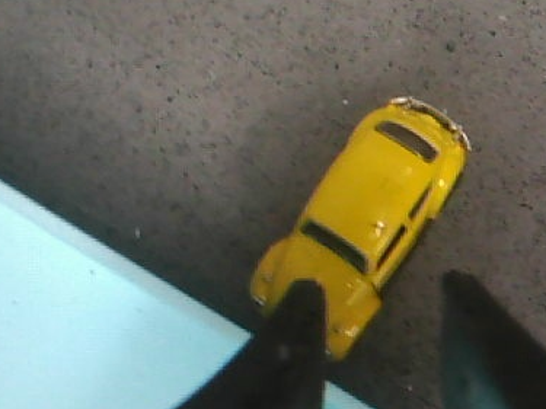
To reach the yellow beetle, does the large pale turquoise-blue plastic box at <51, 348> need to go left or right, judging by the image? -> right
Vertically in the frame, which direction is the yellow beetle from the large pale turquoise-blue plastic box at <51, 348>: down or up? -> up
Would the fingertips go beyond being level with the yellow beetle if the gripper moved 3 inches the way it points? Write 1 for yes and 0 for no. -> 0
